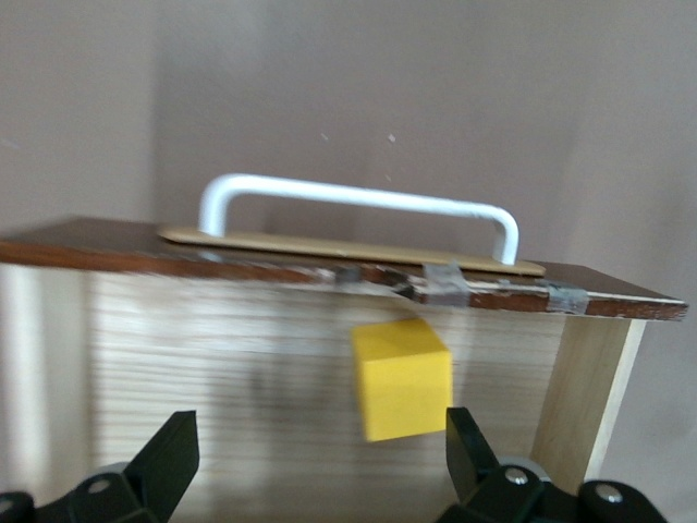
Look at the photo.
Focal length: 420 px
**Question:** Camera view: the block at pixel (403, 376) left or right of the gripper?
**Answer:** right

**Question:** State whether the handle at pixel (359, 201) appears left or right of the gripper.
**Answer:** right

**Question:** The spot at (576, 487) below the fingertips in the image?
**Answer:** yes

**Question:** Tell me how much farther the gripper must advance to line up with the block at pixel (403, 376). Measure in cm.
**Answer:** 5.4 centimetres

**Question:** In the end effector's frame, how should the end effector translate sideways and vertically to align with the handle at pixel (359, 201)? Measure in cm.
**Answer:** 1.6 centimetres right, 8.5 centimetres up

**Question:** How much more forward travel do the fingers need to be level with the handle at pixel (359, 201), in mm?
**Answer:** 61 millimetres

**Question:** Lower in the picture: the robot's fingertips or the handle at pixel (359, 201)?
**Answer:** the robot's fingertips

